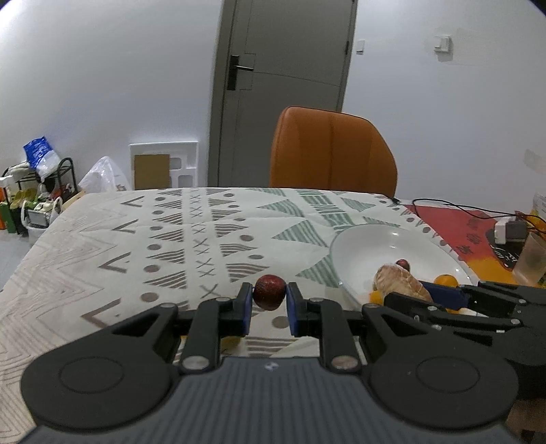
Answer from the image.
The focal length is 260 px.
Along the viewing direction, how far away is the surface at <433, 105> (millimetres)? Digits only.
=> 855
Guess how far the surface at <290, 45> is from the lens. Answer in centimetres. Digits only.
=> 130.0
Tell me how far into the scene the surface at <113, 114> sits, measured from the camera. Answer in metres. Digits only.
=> 1.258
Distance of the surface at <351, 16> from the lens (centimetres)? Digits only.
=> 122.6
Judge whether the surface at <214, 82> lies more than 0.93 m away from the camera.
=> Yes.
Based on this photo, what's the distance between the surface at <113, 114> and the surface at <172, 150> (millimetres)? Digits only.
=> 479
